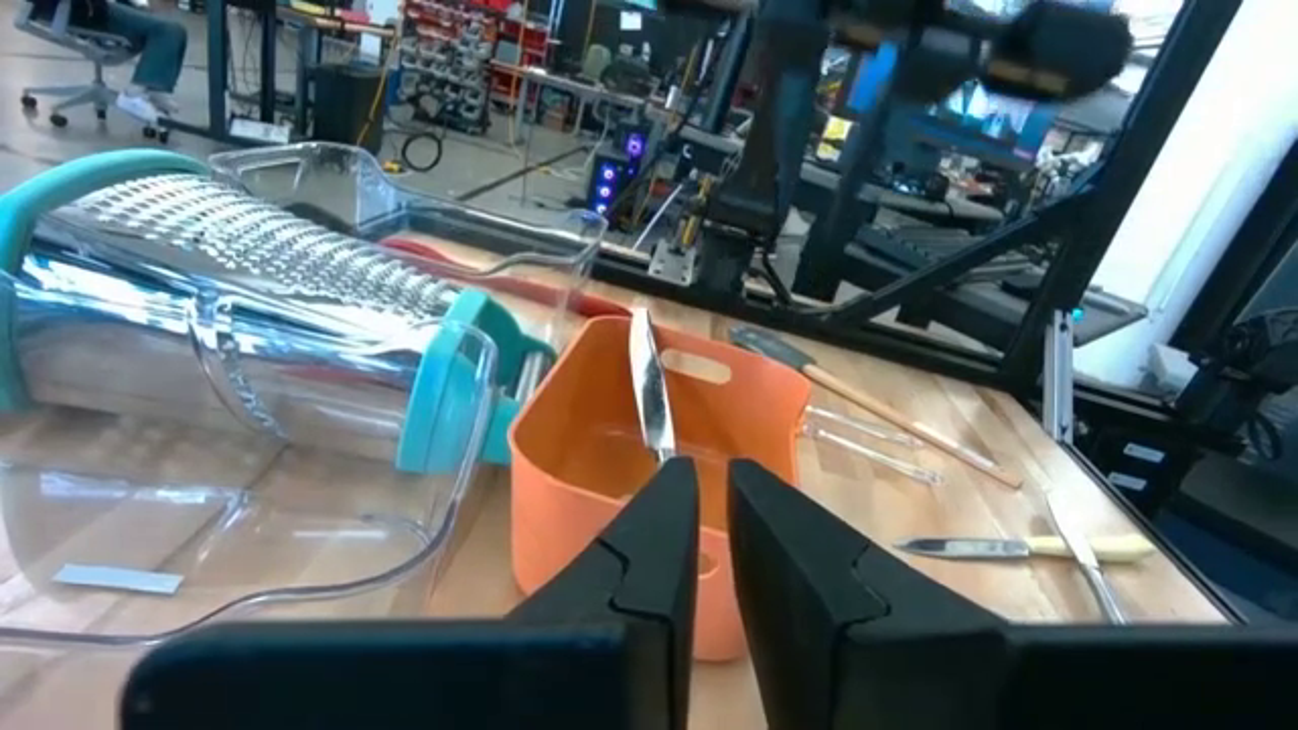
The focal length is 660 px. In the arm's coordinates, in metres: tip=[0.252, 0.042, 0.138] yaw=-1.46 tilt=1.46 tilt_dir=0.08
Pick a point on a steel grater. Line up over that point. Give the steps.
Steel grater: at (246, 284)
Where the gripper would land: below the picture
Error right in the picture ≈ -0.192 m
Error up in the picture ≈ 0.211 m
Picture right, in the arm's axes = (cos(yaw), sin(yaw)) = (cos(-1.46), sin(-1.46)) = (0.111, -0.994)
Picture up, in the arm's axes = (-sin(yaw), cos(yaw)) = (0.994, 0.111)
Move = error right · picture right + error up · picture up = -0.192 · (0.111, -0.994) + 0.211 · (0.994, 0.111) = (0.188, 0.214) m
New position = tip + move = (0.252, 0.042) + (0.188, 0.214) = (0.440, 0.256) m
Length of the move = √(0.188² + 0.214²) = 0.285 m
Already lined up (within 0.02 m)? 0.285 ≥ 0.02, so no
